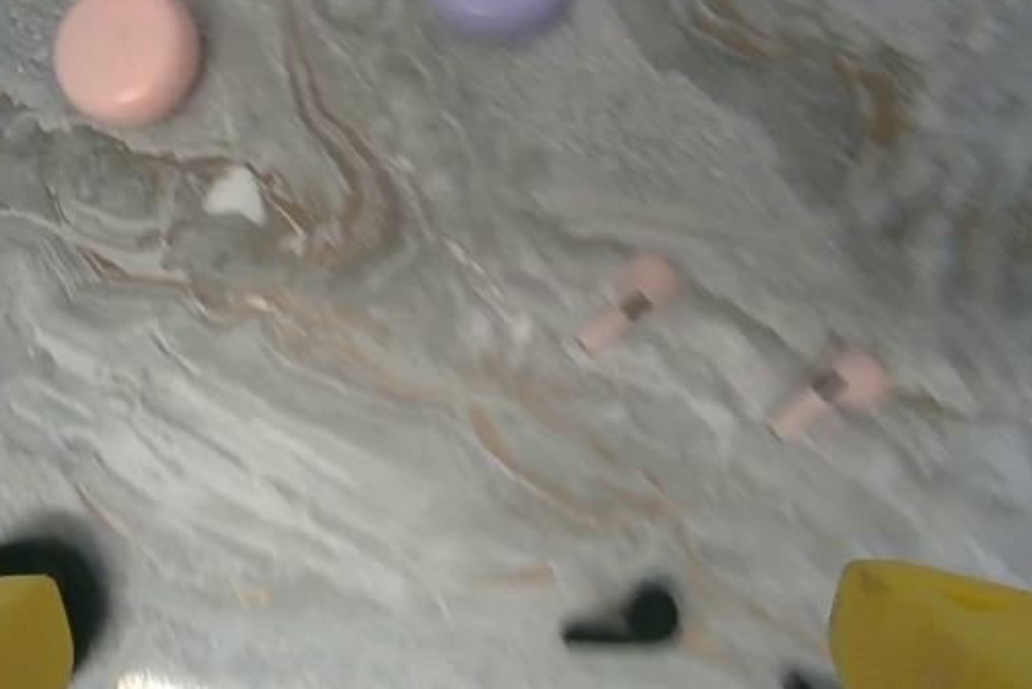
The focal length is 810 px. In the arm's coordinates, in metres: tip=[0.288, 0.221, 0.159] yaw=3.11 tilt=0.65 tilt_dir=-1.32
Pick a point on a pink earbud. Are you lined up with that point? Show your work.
Pink earbud: at (650, 286)
Going straight down, the gripper lands at: (550, 511)
Offset right in the image: about 0.032 m
Offset up in the image: about 0.063 m
Image right, in the arm's axes = (cos(yaw), sin(yaw)) = (cos(3.11), sin(3.11)) = (-1.000, 0.032)
Image up, in the arm's axes = (-sin(yaw), cos(yaw)) = (-0.032, -1.000)
Move = offset right * image right + offset up * image up = 0.032 * (-1.000, 0.032) + 0.063 * (-0.032, -1.000) = (-0.034, -0.062) m
Goal = tip + move = (0.288, 0.221) + (-0.034, -0.062) = (0.254, 0.159) m
Length of the move = sqrt((-0.034)^2 + (-0.062)^2) = 0.071 m
Lined up (within 0.02 m)? 0.071 >= 0.02, so no
